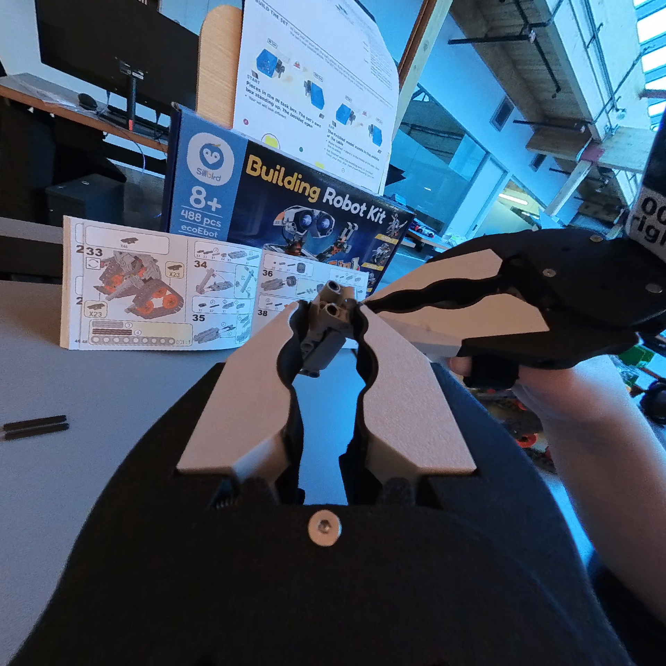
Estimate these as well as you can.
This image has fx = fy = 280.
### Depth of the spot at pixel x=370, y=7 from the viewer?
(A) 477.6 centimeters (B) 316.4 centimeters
(B)

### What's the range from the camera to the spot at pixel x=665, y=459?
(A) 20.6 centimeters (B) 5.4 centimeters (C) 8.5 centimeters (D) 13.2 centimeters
(A)

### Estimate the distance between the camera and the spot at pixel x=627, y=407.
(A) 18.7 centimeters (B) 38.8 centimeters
(A)

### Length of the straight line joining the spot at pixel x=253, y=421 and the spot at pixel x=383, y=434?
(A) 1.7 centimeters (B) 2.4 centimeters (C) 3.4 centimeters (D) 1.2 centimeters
(C)

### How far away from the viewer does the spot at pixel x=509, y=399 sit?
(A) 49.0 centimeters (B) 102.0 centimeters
(A)

